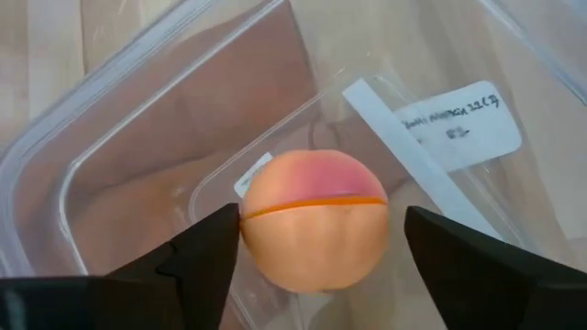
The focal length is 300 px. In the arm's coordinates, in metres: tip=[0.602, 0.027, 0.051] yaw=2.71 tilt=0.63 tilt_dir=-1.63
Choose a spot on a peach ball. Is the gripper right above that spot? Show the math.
Peach ball: at (312, 222)
Spot straight below the gripper: (319, 218)
Gap right in the picture ≈ 0.000 m
Gap up in the picture ≈ -0.002 m
Picture right, in the arm's axes = (cos(yaw), sin(yaw)) = (cos(2.71), sin(2.71)) = (-0.908, 0.418)
Picture up, in the arm's axes = (-sin(yaw), cos(yaw)) = (-0.418, -0.908)
Move = gap right × picture right + gap up × picture up = 0.000 × (-0.908, 0.418) + (-0.002) × (-0.418, -0.908) = (0.001, 0.002) m
Target = tip + move = (0.602, 0.027) + (0.001, 0.002) = (0.603, 0.029) m
Distance to move = √(0.001² + 0.002²) = 0.002 m
Lined up (within 0.02 m)? 0.002 < 0.02, so yes
